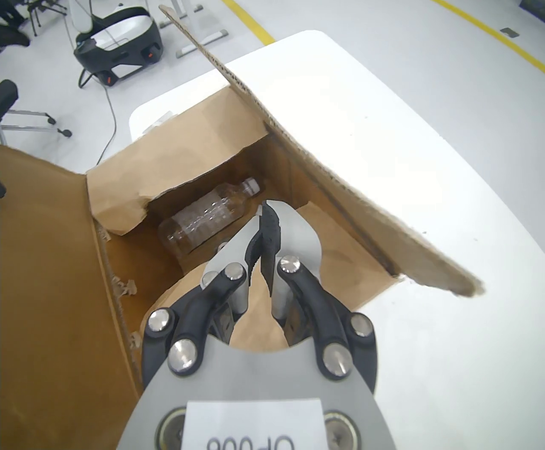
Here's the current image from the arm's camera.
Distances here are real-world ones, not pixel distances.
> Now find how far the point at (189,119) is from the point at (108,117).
~179.3 centimeters
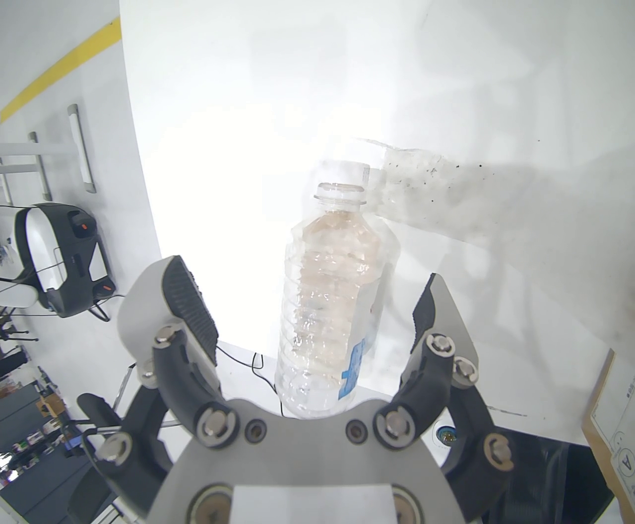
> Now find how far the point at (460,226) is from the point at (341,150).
~9.4 centimeters
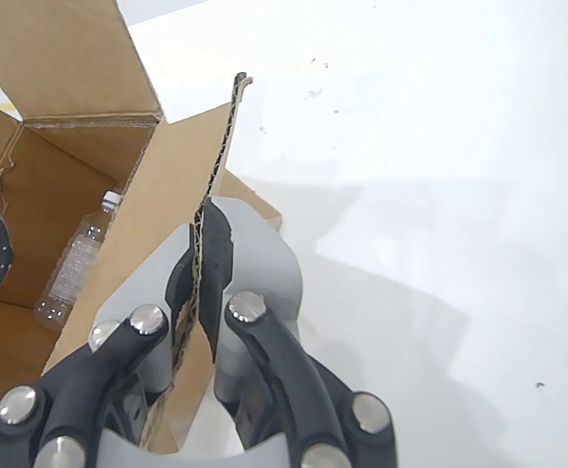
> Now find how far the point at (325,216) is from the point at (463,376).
~15.1 centimeters
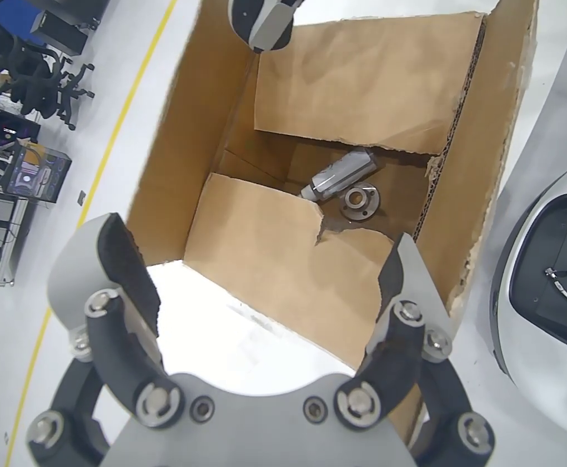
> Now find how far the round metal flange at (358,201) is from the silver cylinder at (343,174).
~4.6 centimeters
